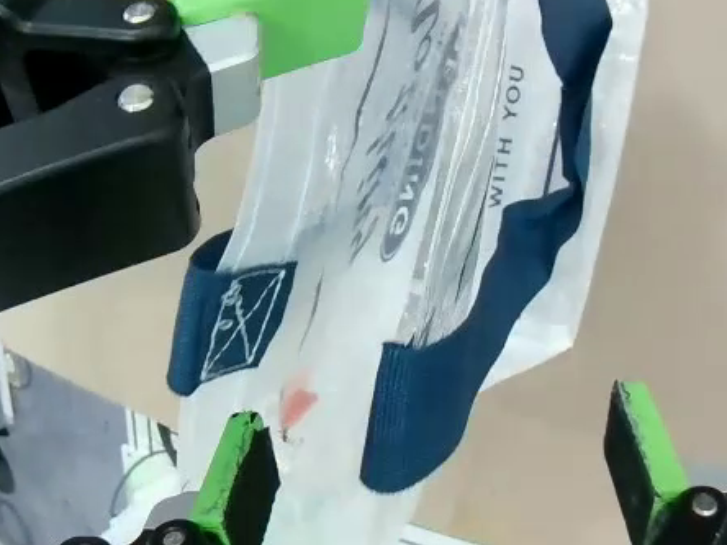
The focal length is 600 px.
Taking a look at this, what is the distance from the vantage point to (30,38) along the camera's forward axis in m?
0.08

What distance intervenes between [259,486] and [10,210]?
7.5cm

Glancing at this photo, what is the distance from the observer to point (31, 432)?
2.12 m

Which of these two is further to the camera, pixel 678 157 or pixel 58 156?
pixel 678 157

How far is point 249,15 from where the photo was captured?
0.10m

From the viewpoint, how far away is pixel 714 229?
1.007ft

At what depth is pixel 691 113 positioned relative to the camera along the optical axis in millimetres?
303

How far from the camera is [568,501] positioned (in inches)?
14.54

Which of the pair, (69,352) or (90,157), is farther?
(69,352)

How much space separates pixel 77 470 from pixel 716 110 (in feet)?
7.61

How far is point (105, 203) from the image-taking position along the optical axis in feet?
0.27

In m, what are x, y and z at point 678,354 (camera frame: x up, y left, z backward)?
(-0.049, -0.192, -0.326)

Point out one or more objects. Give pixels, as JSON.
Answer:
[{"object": "handle", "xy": [534, 244]}]

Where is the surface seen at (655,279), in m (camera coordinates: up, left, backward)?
(-0.004, -0.174, -0.327)

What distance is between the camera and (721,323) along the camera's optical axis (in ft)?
1.02

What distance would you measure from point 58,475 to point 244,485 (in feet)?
8.02

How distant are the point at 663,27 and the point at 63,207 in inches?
13.43

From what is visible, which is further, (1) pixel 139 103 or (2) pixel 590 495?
(2) pixel 590 495
